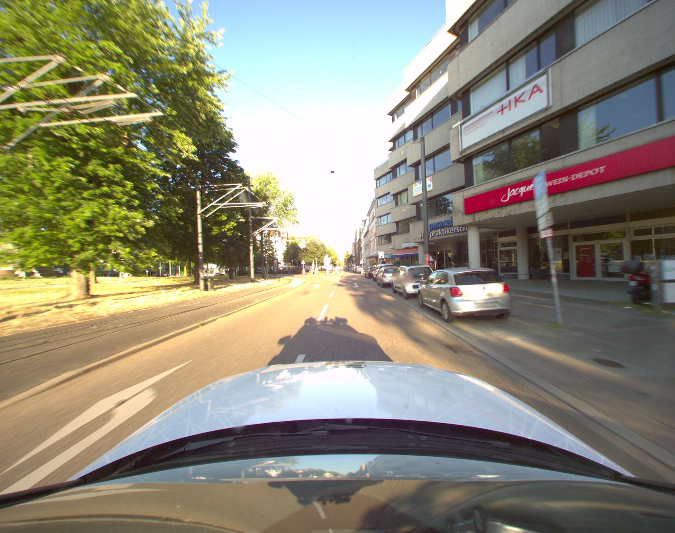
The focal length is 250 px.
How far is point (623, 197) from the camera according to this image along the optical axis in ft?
31.1

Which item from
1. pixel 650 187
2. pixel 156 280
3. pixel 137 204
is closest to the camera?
pixel 650 187

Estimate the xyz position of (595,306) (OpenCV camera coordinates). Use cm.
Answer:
(723, 118, 721)

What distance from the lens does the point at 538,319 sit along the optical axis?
6441 millimetres

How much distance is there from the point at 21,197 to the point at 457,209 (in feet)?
66.4

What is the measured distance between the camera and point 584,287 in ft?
37.6

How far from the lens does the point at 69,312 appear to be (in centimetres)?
880

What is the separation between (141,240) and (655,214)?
25538 mm

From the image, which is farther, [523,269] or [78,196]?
[523,269]

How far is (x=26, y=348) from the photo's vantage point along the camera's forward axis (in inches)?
208

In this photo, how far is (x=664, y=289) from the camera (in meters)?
6.20

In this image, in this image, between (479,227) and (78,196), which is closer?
(78,196)

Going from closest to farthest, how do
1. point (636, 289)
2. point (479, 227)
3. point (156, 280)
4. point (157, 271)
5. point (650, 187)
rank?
point (636, 289) → point (650, 187) → point (157, 271) → point (479, 227) → point (156, 280)

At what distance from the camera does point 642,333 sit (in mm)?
4869

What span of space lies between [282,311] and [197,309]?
151 inches

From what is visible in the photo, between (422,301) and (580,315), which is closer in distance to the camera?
(580,315)

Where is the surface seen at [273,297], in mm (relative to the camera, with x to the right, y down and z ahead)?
(-3831, 1780, 13998)

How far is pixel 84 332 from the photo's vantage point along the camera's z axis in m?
6.65

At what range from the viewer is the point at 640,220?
490 inches

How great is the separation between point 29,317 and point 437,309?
42.0 feet

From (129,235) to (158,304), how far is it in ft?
10.4

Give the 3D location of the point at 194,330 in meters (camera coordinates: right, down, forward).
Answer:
(-3.96, 1.72, 6.76)

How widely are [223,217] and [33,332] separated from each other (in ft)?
48.7
